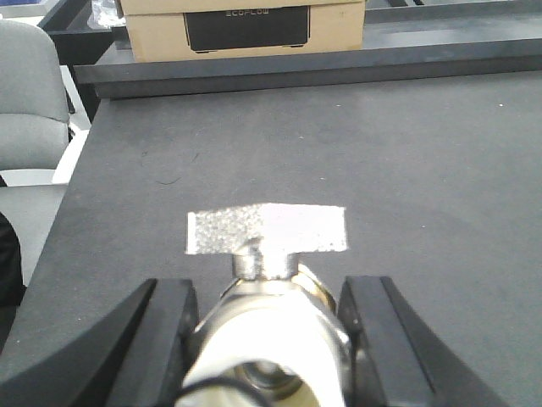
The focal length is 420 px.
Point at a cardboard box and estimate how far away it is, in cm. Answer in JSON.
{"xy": [168, 30], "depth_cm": 84.5}
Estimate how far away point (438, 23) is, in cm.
110.4
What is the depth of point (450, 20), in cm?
111.0
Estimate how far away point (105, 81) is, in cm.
90.0
